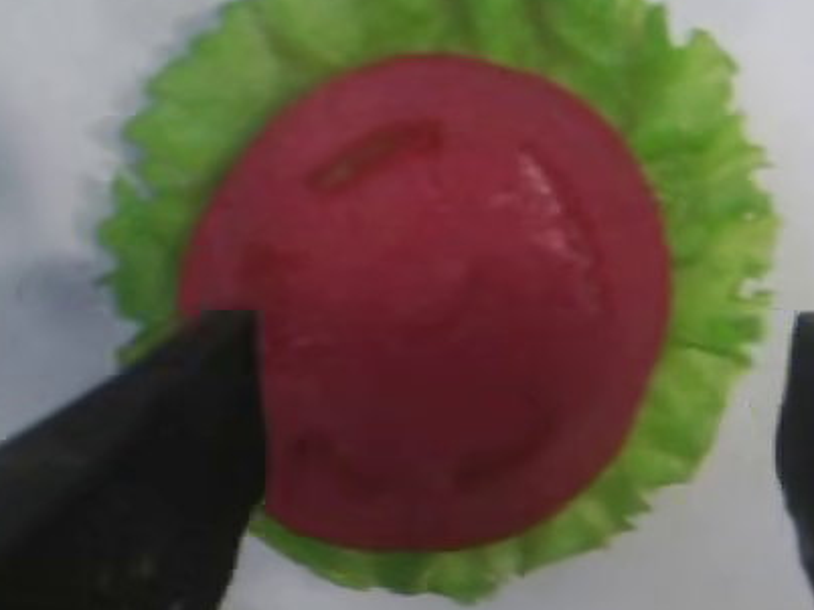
Question: is it lined up with the tomato slice at column 428, row 294 within 30 millimetres or not
(Y/N)
Answer: Y

Question: In the direction the gripper is pointing, how far off is the tomato slice at column 428, row 294 (millimeters)?
Answer: Close to 27 millimetres.

